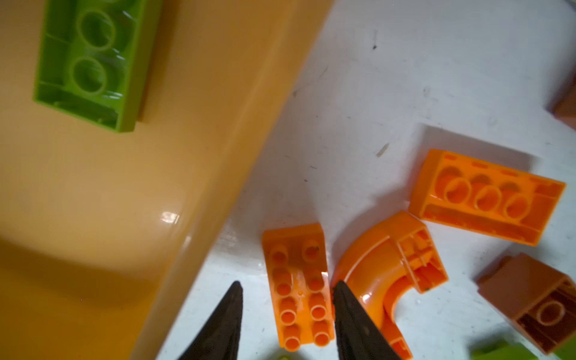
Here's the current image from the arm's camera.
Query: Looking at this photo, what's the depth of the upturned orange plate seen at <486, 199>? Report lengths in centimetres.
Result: 10 cm
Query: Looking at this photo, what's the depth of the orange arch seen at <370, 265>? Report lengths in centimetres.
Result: 10 cm
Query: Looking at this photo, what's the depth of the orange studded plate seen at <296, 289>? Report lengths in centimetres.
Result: 10 cm
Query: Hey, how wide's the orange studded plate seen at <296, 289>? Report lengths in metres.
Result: 0.03 m
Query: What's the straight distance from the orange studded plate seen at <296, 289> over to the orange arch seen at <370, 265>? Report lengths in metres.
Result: 0.04 m
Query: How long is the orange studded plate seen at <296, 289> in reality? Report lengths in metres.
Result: 0.06 m
